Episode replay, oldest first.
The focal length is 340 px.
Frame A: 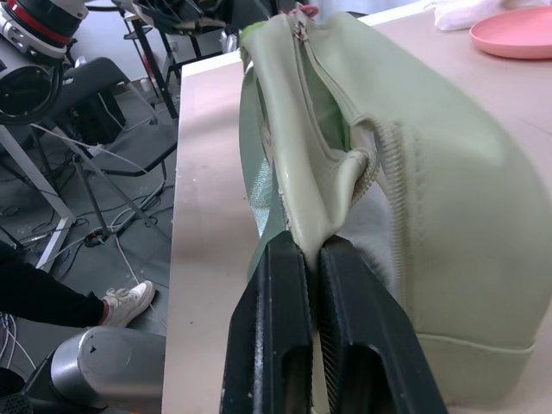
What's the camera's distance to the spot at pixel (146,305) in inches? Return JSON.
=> {"result_in": 48}
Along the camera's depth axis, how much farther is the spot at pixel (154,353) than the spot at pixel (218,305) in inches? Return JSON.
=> {"result_in": 6}
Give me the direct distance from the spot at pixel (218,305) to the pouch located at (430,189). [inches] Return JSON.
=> {"result_in": 8}
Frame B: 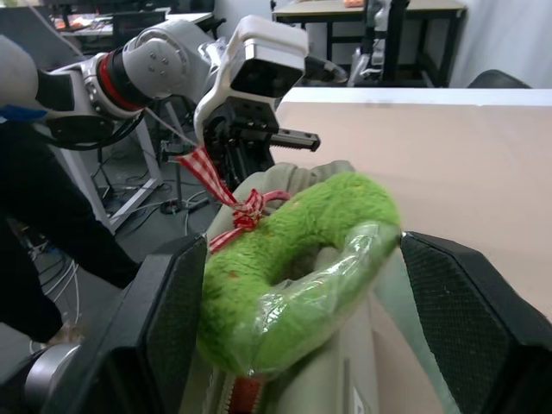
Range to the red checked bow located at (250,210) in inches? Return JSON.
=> {"result_in": 5}
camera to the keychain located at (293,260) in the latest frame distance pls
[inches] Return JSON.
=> {"result_in": 5}
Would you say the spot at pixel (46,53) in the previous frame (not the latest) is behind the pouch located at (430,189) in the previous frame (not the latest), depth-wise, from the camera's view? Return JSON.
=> {"result": true}
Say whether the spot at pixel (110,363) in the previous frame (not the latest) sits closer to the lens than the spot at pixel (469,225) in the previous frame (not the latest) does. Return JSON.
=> {"result": false}
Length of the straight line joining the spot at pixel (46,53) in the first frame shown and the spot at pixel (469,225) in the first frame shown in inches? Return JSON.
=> {"result_in": 14}
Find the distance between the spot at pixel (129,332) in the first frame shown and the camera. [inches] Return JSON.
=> {"result_in": 17}
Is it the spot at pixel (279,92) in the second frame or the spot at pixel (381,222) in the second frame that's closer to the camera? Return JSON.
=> {"result": "spot at pixel (381,222) in the second frame"}
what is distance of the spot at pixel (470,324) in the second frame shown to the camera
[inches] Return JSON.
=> {"result_in": 3}
